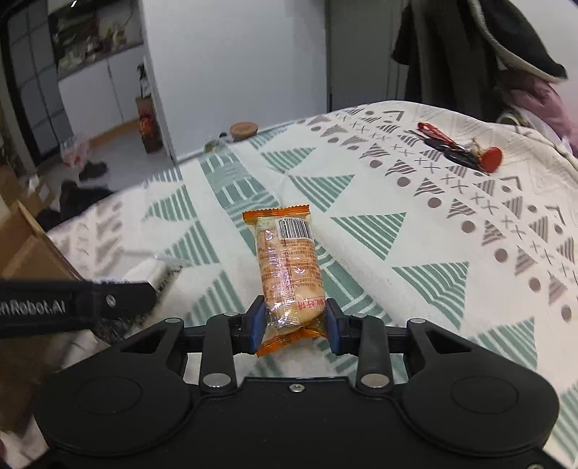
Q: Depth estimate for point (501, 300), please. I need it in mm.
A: ~162 mm
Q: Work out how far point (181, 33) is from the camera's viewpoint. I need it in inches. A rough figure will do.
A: ~32 in
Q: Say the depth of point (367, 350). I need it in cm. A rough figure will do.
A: ~7 cm
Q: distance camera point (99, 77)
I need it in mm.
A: ~1429 mm
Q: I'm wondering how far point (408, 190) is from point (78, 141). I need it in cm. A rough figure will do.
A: ~224 cm
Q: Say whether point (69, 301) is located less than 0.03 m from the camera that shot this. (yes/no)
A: no
